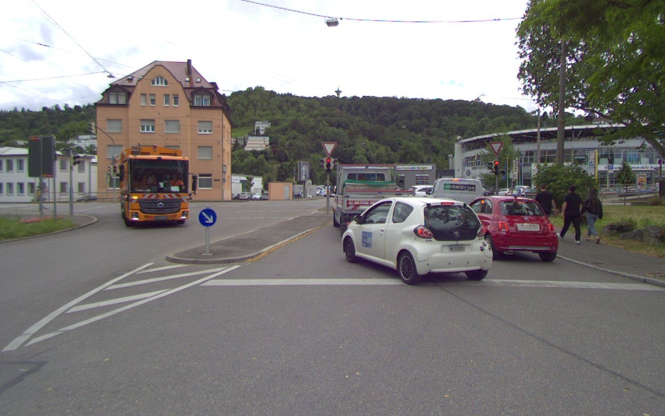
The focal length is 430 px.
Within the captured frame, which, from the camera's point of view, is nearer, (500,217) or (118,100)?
(500,217)

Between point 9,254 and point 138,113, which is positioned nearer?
point 9,254

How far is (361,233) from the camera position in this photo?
8868mm

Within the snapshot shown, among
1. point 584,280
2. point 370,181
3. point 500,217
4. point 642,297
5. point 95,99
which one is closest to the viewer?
point 642,297

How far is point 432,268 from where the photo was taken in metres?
7.22

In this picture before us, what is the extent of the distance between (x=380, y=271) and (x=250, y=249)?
348 centimetres

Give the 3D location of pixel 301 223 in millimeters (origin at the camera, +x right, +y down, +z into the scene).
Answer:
(-1220, 581, 16857)

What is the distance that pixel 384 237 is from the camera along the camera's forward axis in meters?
8.01

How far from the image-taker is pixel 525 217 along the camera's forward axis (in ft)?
33.7

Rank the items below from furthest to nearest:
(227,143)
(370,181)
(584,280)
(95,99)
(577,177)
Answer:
(227,143)
(95,99)
(577,177)
(370,181)
(584,280)

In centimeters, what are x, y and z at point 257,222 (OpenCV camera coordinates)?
(-309, 59, 1779)

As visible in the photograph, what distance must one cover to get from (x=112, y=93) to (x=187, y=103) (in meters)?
9.34

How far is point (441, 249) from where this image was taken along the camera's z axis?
23.6ft

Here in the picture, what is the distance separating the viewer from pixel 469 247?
24.7 feet

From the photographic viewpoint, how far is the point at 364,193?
14578 millimetres

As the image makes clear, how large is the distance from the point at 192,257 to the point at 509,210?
7.41 m

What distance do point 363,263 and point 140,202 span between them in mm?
11487

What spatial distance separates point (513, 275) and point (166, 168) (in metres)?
15.4

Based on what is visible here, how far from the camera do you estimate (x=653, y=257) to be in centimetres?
1069

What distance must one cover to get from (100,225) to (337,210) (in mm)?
9858

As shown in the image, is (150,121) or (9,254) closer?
(9,254)

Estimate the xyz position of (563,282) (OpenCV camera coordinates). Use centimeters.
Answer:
(412, 127, 783)

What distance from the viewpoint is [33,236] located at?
14367 millimetres
